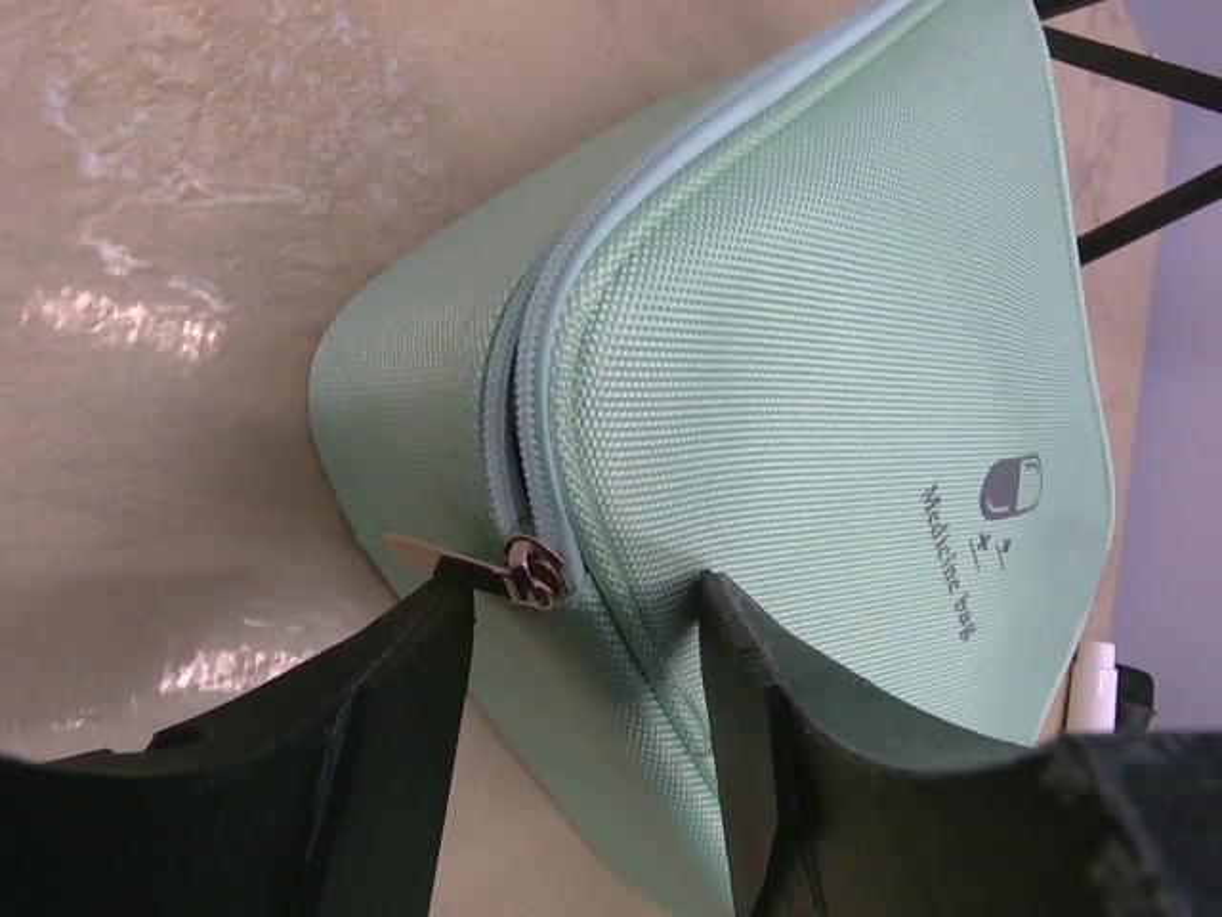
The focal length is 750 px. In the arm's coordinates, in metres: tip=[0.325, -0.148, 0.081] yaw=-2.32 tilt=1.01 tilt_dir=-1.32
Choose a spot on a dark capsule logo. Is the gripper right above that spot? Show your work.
Dark capsule logo: pixel (1012, 488)
Spot straight below the gripper: (582, 587)
Error right in the picture: about 0.153 m
Error up in the picture: about 0.013 m
Picture right, in the arm's axes = (cos(yaw), sin(yaw)) = (cos(-2.32), sin(-2.32)) = (-0.681, -0.732)
Picture up, in the arm's axes = (-sin(yaw), cos(yaw)) = (0.732, -0.681)
Move = error right * picture right + error up * picture up = 0.153 * (-0.681, -0.732) + 0.013 * (0.732, -0.681) = (-0.095, -0.121) m
Goal = tip + move = (0.325, -0.148) + (-0.095, -0.121) = (0.230, -0.269) m
Length of the move = sqrt((-0.095)^2 + (-0.121)^2) = 0.154 m
Lined up (within 0.02 m)? 0.154 >= 0.02, so no
